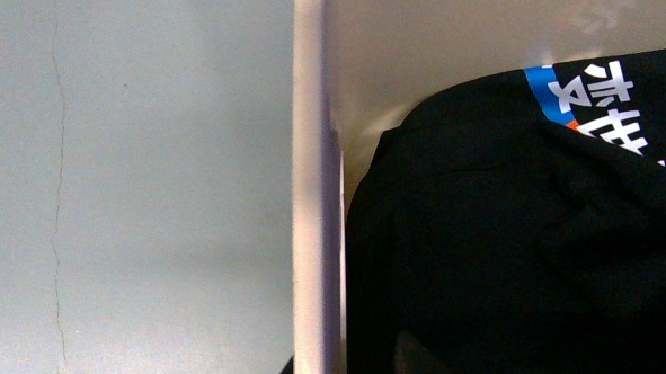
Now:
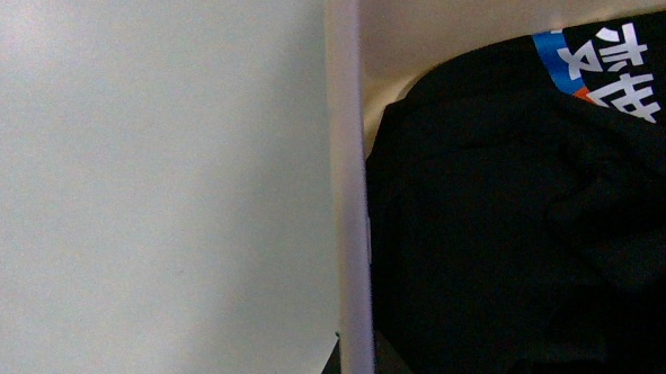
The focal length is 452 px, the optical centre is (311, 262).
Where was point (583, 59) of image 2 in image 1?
[572, 93]
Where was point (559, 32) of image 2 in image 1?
[549, 67]
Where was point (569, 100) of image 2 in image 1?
[559, 140]
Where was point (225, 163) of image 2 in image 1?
[193, 201]
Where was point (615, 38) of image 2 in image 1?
[603, 75]
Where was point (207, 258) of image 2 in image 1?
[174, 303]
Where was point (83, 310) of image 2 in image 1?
[39, 361]
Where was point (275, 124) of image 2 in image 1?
[246, 159]
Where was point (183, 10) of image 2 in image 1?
[146, 38]
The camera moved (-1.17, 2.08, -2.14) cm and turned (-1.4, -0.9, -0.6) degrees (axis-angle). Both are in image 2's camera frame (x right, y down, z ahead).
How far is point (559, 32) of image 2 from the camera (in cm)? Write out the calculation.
Same point in image 1: (549, 67)
Lens distortion: small
Corrected for the turn = (549, 67) rotated by (1.4, 0.9, 0.6) degrees = (563, 55)
Shift in y = 55 - 32 = 23 px
Pixels from centre = 55 - 262 = -207 px
Depth = (focal length * move down - pixels from centre * move ahead) / shift = (452 * 2.08 - (-207) * (-2.14)) / 23 = (940.16 - 442.98) / 23 = 497.18 / 23 = 21.6 cm
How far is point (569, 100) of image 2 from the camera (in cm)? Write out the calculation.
Same point in image 1: (559, 140)
Lens distortion: small
Corrected for the turn = (559, 140) rotated by (1.4, 0.9, 0.6) degrees = (571, 130)
Shift in y = 130 - 100 = 30 px
Pixels from centre = 130 - 262 = -132 px
Depth = (focal length * move down - pixels from centre * move ahead) / shift = (452 * 2.08 - (-132) * (-2.14)) / 30 = (940.16 - 282.48) / 30 = 657.68 / 30 = 21.9 cm
